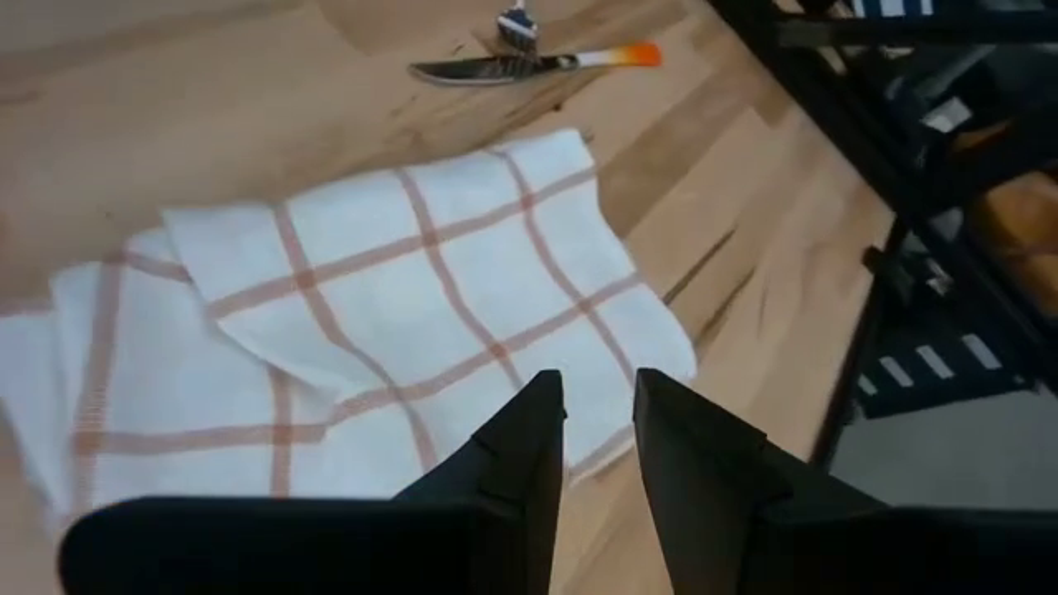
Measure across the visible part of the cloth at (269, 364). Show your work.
Real size ≈ 26.4 cm
Edge pixels: (11, 416), (646, 289)
Size in the image = sqrt((646 - 11)^2 + (416 - 289)^2) = 648 px
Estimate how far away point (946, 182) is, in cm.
52.8
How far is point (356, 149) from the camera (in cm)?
28.2
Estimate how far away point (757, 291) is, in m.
0.393
